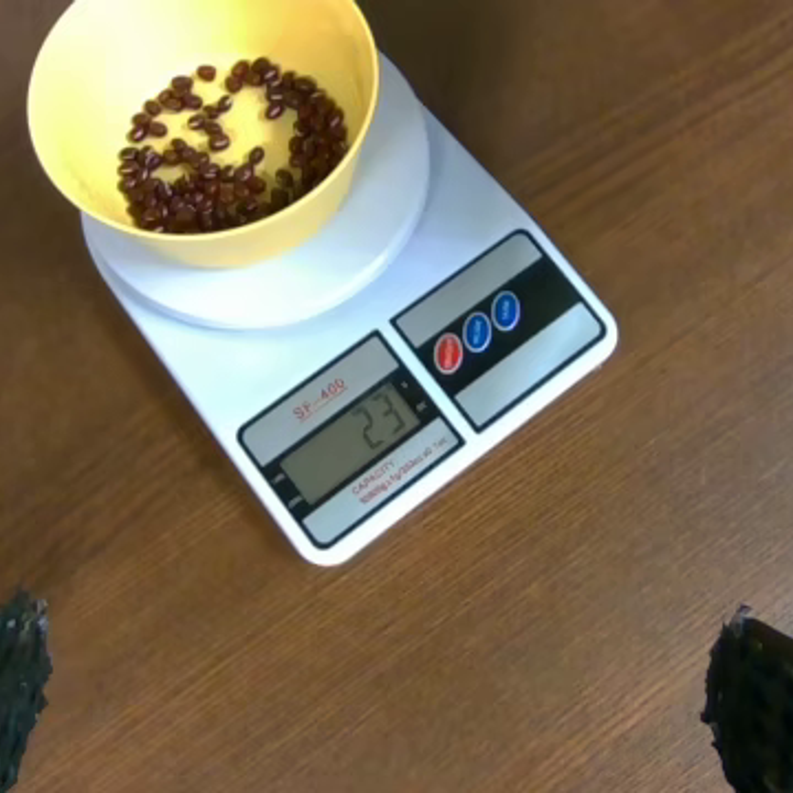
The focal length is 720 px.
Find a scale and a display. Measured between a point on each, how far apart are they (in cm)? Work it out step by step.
Scale: at (366, 353), depth: about 27.7 cm
Display: at (375, 421), depth: about 27.2 cm
Offset in the image plane: about 2.6 cm
Depth offset = 27.7 - 27.2 = 0.5 cm
Straight-line distance = sqrt(offset in the image plane^2 + depth offset^2) = sqrt(2.6^2 + 0.5^2) = 2.6 cm
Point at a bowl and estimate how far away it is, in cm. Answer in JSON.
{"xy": [120, 45], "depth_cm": 26.6}
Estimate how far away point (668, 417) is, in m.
0.289
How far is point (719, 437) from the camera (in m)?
0.286
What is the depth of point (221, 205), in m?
0.272
